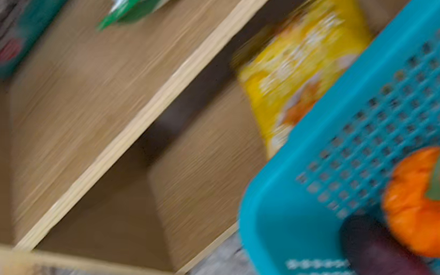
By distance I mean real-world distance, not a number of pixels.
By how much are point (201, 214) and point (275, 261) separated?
0.180m

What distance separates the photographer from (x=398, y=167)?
226 mm

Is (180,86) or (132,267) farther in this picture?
(132,267)

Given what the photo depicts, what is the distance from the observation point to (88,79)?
10.90 inches

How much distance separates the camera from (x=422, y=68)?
21.7cm

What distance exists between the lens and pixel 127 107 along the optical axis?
0.762 feet

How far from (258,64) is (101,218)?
0.657 feet

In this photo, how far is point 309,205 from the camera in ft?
0.793

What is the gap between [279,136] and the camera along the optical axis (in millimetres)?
316

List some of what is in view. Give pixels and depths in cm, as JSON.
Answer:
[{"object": "blue basket", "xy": [286, 200], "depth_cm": 23.4}]

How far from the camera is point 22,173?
0.294 m

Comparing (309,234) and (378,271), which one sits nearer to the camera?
(378,271)

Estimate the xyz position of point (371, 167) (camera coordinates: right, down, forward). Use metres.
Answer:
(0.109, 0.020, 0.244)

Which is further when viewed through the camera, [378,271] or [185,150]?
[185,150]

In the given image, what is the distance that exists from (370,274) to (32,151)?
0.851ft

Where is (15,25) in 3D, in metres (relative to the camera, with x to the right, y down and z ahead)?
(-0.169, -0.084, 0.357)

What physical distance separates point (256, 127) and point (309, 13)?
0.352ft

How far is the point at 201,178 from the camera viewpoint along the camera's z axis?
1.290ft
